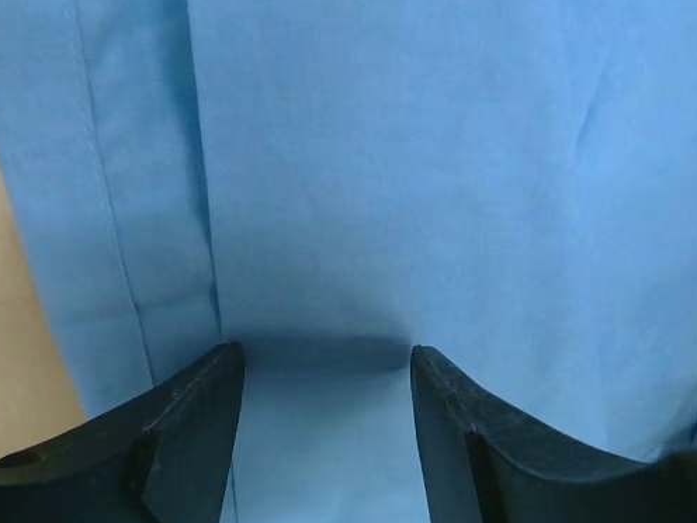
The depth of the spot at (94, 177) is 4.8 in.
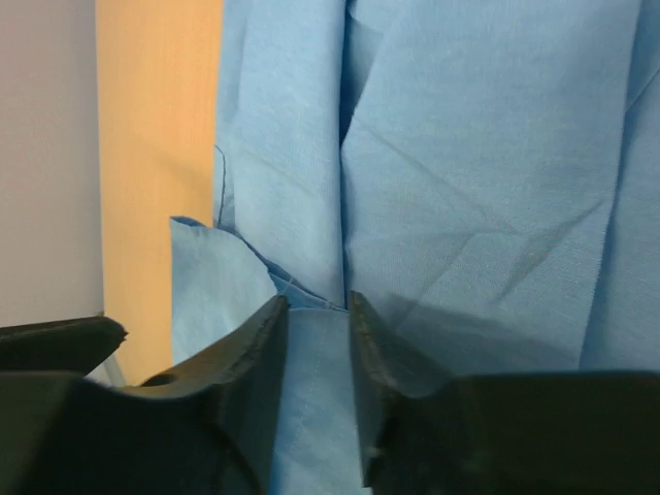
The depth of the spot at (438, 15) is 4.5 in.
